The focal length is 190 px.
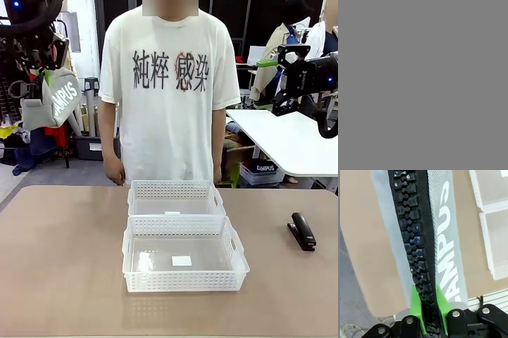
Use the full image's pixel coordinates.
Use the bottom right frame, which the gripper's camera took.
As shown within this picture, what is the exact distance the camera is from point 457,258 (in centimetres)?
18.5

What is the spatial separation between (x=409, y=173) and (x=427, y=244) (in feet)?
0.144

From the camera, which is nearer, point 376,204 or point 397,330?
point 397,330

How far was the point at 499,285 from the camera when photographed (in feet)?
2.089

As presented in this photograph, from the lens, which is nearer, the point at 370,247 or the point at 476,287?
the point at 370,247

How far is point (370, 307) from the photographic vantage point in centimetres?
64.7

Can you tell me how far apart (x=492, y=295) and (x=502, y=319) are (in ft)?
2.512

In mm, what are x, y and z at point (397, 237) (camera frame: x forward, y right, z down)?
(138, -19, -12)

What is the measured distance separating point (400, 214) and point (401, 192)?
13 mm

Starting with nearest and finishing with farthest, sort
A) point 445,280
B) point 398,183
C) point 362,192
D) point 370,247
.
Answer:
point 398,183 → point 445,280 → point 362,192 → point 370,247

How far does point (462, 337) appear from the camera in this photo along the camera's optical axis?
87 mm

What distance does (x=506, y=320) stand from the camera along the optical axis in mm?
96

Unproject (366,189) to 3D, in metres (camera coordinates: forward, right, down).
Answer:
(0.532, -0.175, -0.195)

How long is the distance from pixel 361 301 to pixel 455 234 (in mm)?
1603

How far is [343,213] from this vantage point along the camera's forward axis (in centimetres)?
55.1

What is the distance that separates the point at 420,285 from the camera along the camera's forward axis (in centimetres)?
11.9

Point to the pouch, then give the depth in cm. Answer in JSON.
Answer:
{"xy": [428, 218], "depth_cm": 10.7}

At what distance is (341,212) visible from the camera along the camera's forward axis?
0.549m
